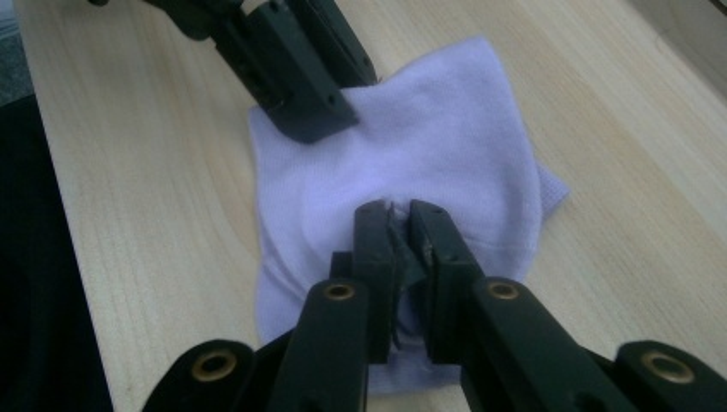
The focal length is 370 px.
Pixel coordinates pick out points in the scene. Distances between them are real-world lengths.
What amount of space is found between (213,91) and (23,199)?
0.150 metres

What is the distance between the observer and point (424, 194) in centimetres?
10.1

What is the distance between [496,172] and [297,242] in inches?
2.21

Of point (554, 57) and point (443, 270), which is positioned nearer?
point (443, 270)

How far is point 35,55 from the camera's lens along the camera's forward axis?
0.148 metres

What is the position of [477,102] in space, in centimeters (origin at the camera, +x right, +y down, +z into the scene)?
(3.2, -2.9, 10.3)

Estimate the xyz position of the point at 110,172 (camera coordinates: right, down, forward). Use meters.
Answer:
(-0.089, -0.012, 0.131)

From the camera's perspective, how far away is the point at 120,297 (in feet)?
0.382

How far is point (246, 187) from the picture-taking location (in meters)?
0.130

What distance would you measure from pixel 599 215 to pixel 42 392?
24.0cm

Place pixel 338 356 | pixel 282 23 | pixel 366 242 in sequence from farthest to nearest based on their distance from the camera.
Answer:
1. pixel 282 23
2. pixel 366 242
3. pixel 338 356

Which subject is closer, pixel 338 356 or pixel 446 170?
pixel 338 356

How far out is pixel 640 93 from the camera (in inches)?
5.57

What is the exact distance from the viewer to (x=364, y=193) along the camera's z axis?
0.103 m

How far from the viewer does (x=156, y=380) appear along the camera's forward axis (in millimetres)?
109

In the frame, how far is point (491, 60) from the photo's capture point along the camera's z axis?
103 millimetres

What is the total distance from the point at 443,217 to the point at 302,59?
56 mm

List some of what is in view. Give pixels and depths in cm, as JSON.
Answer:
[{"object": "cloth", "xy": [446, 129], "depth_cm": 10.4}]
